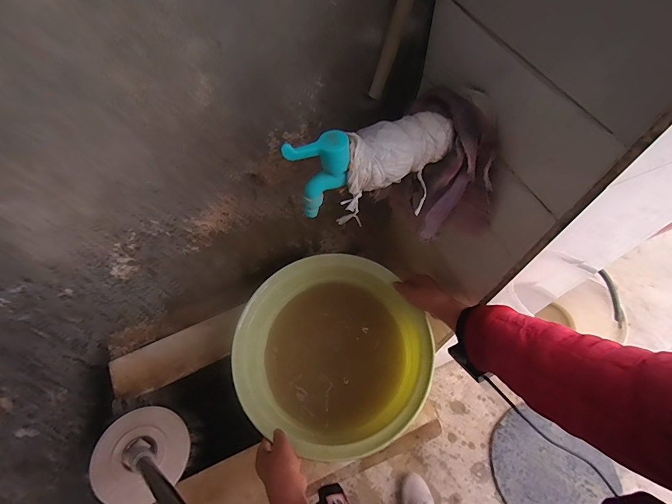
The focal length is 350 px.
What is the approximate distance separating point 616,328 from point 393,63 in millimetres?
1140

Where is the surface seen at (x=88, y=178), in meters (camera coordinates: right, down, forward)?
(-0.299, -0.089, 0.418)

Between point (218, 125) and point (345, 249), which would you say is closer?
point (218, 125)

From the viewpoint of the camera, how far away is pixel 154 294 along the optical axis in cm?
68.6

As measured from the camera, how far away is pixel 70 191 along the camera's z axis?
42.9cm

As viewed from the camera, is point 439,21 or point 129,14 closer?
point 129,14

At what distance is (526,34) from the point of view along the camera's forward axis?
0.334 metres

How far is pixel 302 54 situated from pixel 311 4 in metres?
0.052

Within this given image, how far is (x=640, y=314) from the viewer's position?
1287mm

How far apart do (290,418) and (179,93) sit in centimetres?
55.0

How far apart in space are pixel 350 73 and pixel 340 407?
577mm

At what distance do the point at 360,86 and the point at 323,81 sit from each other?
0.167 ft

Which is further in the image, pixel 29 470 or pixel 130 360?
pixel 130 360

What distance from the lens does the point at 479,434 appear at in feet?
3.581

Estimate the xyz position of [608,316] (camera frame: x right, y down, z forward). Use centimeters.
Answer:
(85.4, 20.4, 108.6)

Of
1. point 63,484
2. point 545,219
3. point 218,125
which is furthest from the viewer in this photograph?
point 63,484

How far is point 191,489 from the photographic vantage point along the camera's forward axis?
608 millimetres

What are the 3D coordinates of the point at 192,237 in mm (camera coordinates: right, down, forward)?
(-242, -24, 585)

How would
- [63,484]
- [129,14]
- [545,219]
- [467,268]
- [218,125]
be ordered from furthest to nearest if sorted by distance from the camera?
[63,484]
[467,268]
[218,125]
[545,219]
[129,14]

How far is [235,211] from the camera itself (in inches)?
22.52

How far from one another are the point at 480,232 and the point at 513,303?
0.723 meters

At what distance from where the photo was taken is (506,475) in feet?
3.391

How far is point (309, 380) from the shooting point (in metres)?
0.680
